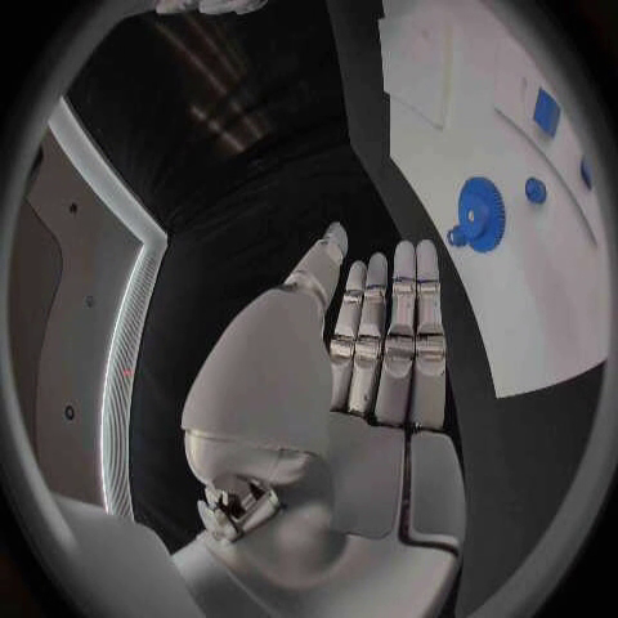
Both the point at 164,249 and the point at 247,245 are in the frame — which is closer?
the point at 247,245

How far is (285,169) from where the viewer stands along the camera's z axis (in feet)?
3.40

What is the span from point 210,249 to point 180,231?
632mm

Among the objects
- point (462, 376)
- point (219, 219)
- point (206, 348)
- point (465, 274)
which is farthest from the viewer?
point (219, 219)

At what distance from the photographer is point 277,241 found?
866 millimetres

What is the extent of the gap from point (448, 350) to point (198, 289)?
120.0 cm

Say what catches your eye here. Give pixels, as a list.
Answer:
- blue gear (483, 215)

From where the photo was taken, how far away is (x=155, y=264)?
123.4 centimetres

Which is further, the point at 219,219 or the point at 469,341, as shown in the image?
the point at 219,219

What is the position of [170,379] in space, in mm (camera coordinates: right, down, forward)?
(-878, 342, 852)

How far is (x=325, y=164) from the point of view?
0.95 m

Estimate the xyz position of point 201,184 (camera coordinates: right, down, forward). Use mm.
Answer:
(-863, -784, 1080)

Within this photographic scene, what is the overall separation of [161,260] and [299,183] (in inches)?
55.66

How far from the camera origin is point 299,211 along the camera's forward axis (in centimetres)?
88.1

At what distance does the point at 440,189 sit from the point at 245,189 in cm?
126.4

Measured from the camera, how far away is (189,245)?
115.0cm

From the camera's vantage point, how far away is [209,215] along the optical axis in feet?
3.84

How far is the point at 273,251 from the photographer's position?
2.799 ft
